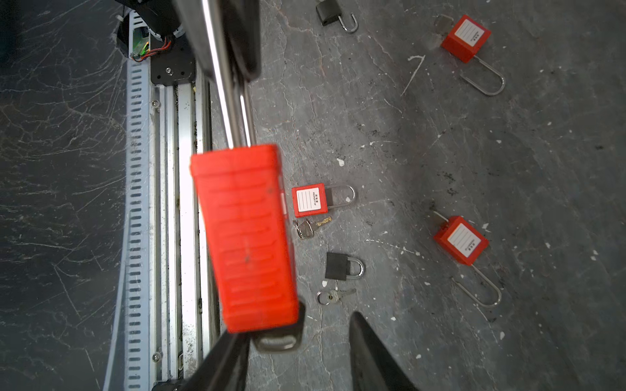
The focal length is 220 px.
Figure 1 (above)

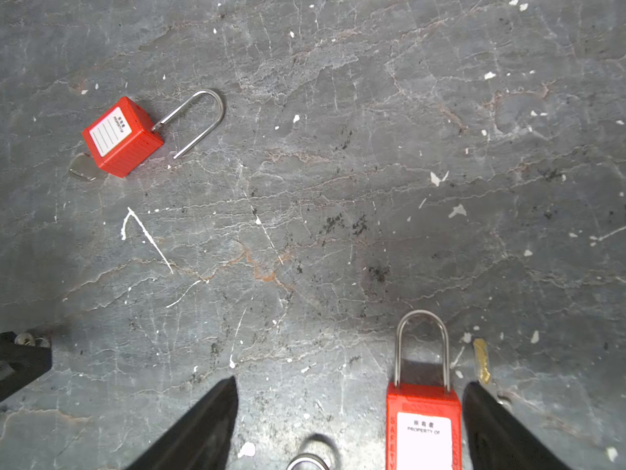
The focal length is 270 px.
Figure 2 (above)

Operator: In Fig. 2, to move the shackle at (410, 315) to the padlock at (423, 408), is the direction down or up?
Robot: down
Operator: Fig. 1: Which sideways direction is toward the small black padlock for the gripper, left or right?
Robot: right
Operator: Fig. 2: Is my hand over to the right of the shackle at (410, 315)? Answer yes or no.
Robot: no
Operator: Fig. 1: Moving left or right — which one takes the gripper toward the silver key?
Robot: right
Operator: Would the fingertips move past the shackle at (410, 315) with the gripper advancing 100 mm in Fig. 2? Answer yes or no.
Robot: yes
